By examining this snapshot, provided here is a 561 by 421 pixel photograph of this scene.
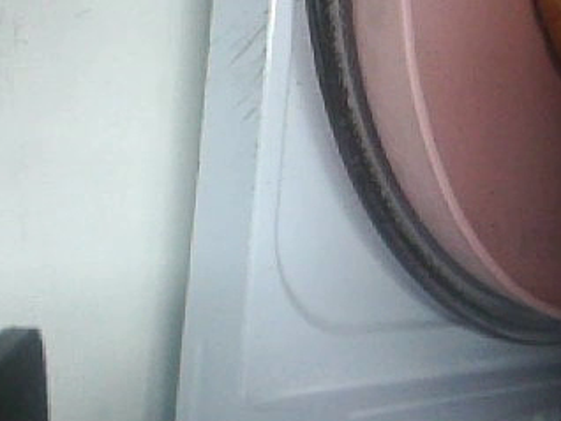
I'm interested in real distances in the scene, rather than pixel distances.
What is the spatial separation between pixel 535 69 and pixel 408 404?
11.5 centimetres

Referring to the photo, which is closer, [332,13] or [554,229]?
[332,13]

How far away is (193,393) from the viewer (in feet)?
0.804

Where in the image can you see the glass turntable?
[362, 150]

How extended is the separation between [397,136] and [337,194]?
3.3 centimetres

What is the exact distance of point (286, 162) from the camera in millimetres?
239

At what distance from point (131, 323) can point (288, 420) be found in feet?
0.210

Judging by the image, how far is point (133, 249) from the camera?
265mm

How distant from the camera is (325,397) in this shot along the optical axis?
9.85 inches

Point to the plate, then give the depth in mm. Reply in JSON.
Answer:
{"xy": [523, 141], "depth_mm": 276}

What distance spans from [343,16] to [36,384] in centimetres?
14.3

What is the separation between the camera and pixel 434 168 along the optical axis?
22.0cm

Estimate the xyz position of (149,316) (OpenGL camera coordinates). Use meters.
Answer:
(-0.040, -0.032, -0.270)

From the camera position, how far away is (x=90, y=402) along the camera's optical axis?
0.262 metres

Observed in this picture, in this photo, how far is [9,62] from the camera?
23.8 centimetres

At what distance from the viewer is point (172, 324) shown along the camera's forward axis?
27.5cm

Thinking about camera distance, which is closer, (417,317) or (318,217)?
(318,217)

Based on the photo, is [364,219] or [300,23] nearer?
[300,23]

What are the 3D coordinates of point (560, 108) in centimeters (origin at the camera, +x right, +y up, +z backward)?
(9.3, 3.4, -29.1)
